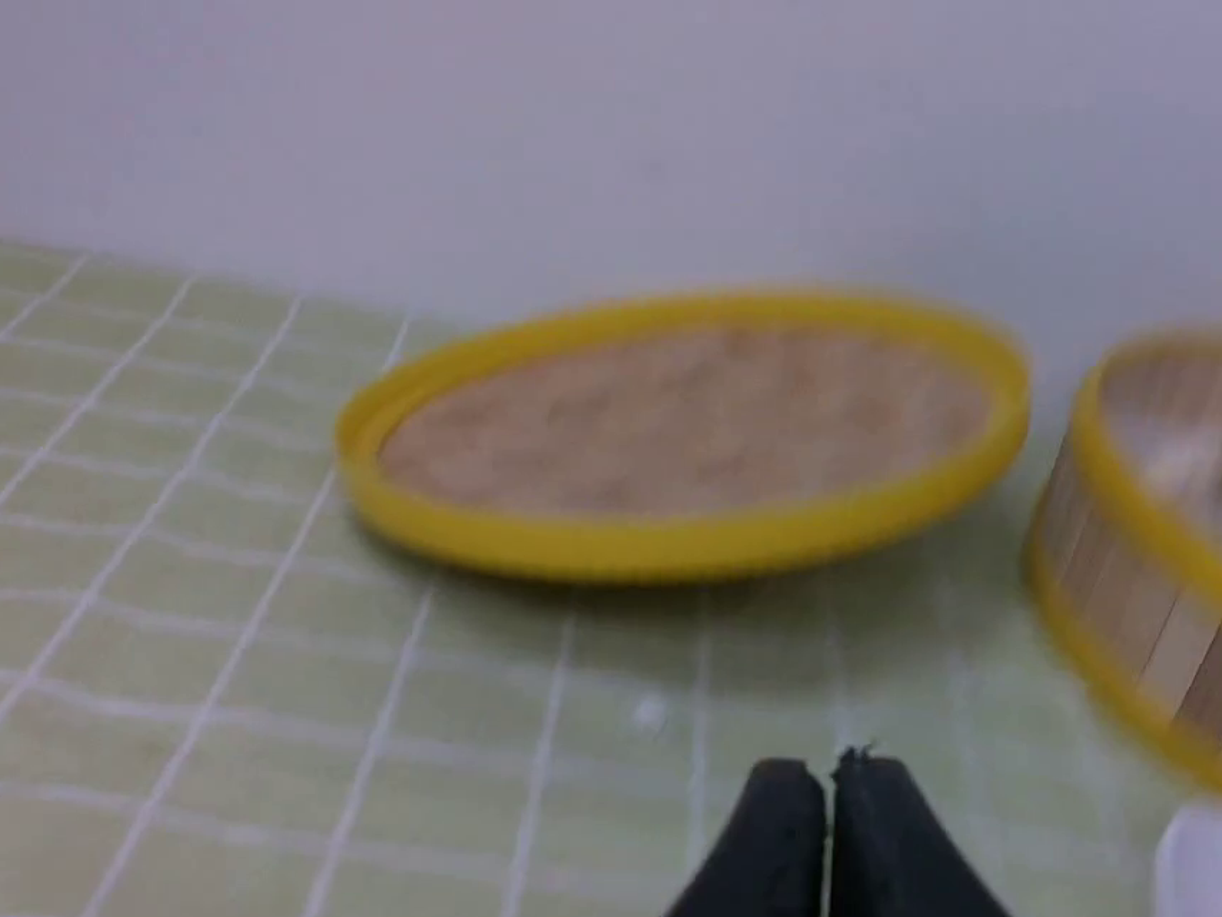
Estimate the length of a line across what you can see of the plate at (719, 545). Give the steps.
Real size: about 24.6 cm
Edges: (340, 462), (1028, 415)
Size in pixels = sqrt((1028 - 340)^2 + (462 - 415)^2) = 690 px
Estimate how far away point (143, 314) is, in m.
0.562
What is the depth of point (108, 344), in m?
0.534
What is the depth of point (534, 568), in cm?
39.1
